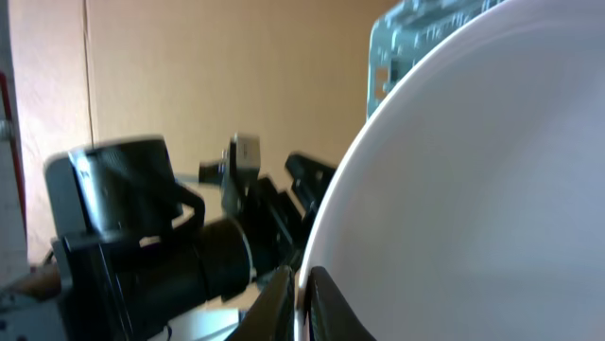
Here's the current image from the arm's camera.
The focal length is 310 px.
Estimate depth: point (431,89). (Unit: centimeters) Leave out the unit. 9.6
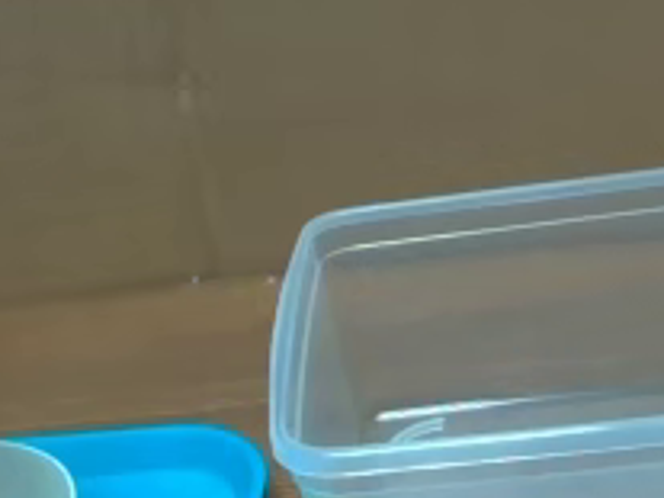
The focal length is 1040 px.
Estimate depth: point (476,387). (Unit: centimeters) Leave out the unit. 46.2
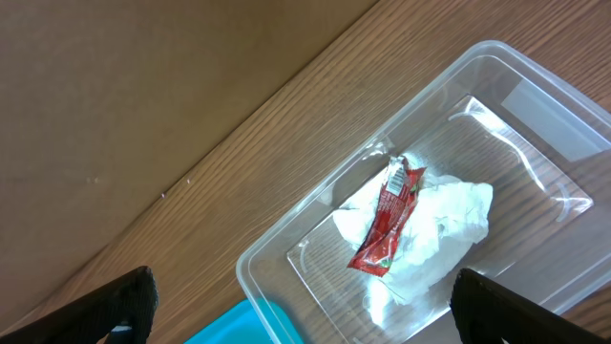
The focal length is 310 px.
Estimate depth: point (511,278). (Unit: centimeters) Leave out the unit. 30.7
